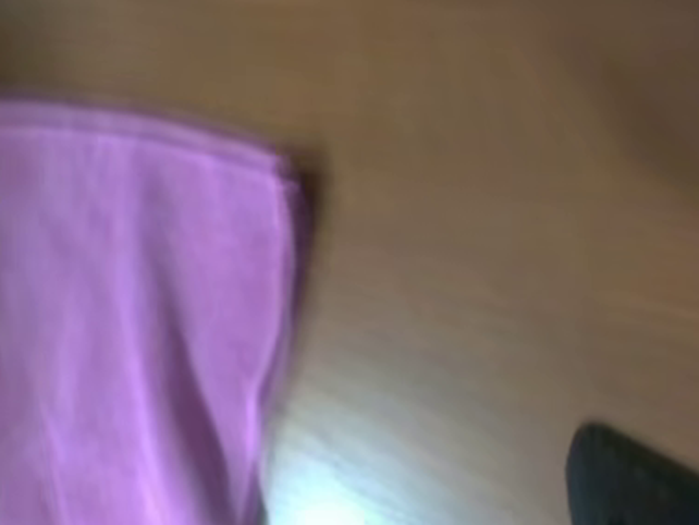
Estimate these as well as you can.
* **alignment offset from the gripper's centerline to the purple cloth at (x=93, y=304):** left: 9 cm, down: 9 cm
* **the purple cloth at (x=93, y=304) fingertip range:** 24 cm
